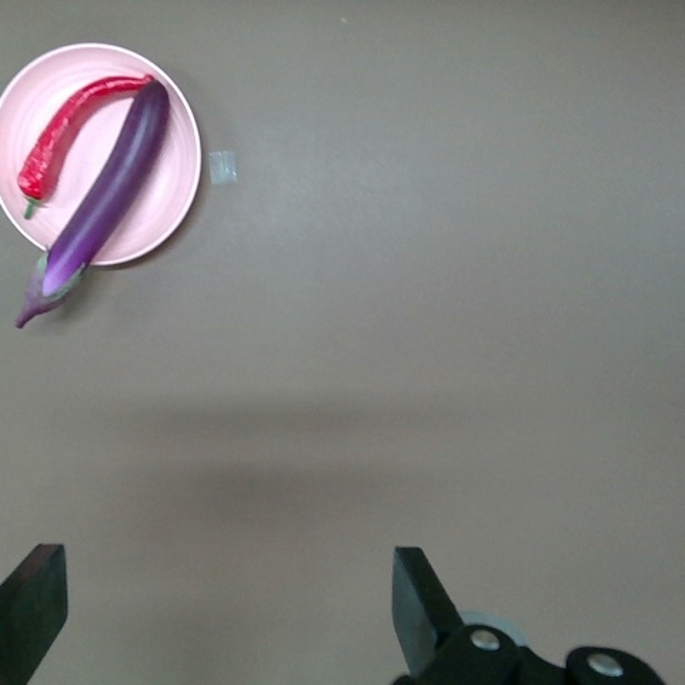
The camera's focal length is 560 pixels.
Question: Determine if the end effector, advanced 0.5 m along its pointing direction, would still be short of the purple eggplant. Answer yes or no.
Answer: No.

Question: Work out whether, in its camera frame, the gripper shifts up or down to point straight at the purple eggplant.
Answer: up

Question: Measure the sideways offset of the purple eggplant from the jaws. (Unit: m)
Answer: left 0.131

